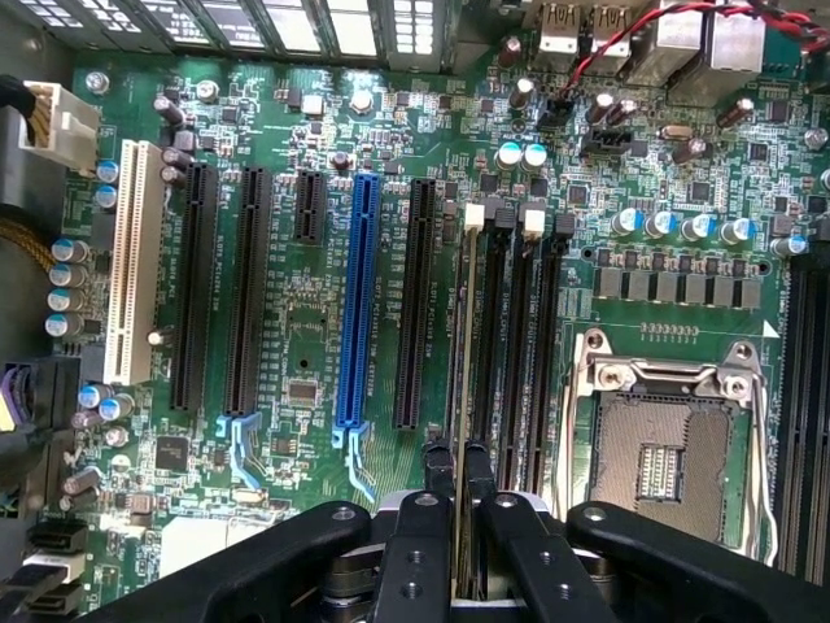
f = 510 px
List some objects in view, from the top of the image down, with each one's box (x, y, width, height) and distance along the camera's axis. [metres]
silver capacitor: [508, 78, 26, 32], 0.179 m
white power connector: [18, 80, 82, 94], 0.174 m
silver capacitor: [153, 95, 31, 31], 0.179 m
white PCI slot: [104, 140, 61, 245], 0.176 m
black PCIe slot: [170, 162, 48, 249], 0.181 m
black PCIe slot: [224, 167, 48, 248], 0.180 m
black RAM slot: [294, 171, 33, 74], 0.183 m
blue PCIe slot: [336, 174, 44, 256], 0.183 m
black PCIe slot: [394, 179, 42, 252], 0.184 m
silver capacitor: [720, 218, 33, 27], 0.182 m
black PCIe slot: [472, 230, 38, 211], 0.187 m
silver capacitor: [769, 235, 39, 23], 0.183 m
black PCIe slot: [498, 236, 36, 253], 0.186 m
black PCIe slot: [524, 238, 43, 257], 0.179 m
silver capacitor: [51, 238, 38, 25], 0.182 m
black RAM slot: [774, 241, 56, 344], 0.189 m
silver capacitor: [49, 262, 39, 26], 0.182 m
silver capacitor: [47, 288, 39, 24], 0.182 m
silver capacitor: [99, 393, 36, 29], 0.185 m
silver capacitor: [62, 466, 39, 30], 0.187 m

